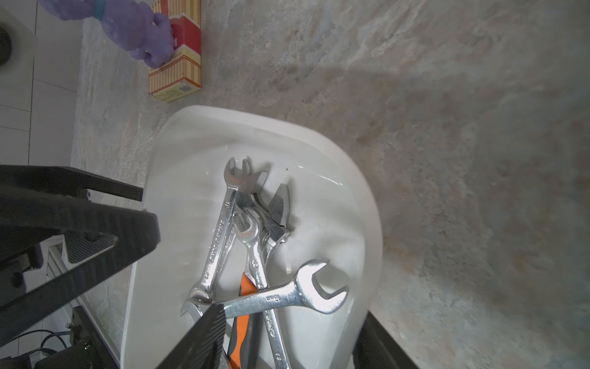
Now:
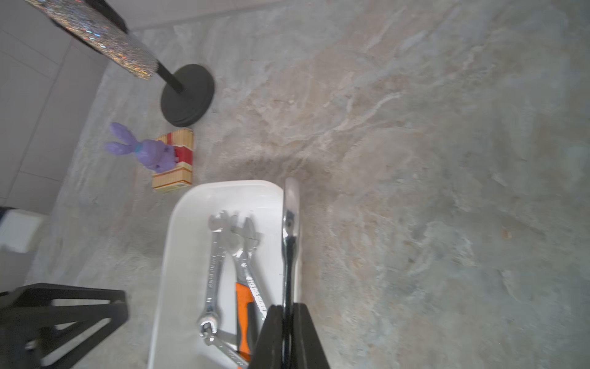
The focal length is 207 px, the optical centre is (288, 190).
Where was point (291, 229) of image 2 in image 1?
moved
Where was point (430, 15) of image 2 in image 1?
out of view
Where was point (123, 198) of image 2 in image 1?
[128, 112]
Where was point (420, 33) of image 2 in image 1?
out of view
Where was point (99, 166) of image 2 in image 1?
[103, 69]
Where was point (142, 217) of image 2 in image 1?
[148, 138]
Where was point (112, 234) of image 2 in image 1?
[123, 157]
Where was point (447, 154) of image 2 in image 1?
out of view
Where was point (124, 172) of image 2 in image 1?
[125, 75]
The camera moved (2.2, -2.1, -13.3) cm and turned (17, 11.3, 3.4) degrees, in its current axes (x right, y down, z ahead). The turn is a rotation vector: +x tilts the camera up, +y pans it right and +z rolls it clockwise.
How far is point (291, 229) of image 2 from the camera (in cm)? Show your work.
In image 1: it moved, so can't triangulate
Depth ≈ 10.0 cm
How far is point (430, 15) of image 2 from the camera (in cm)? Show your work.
In image 1: out of view, so can't triangulate
Depth ≈ 27.5 cm
